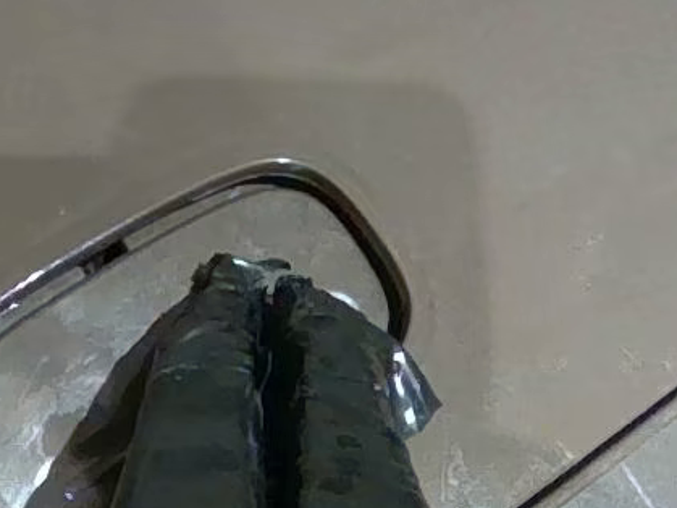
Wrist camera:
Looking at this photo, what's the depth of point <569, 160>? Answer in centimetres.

Roughly 19.3 cm.

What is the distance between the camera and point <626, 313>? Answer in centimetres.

Roughly 18.3 cm.

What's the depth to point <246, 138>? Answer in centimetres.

Roughly 18.2 cm.

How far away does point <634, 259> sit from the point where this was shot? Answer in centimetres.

Roughly 18.8 cm.

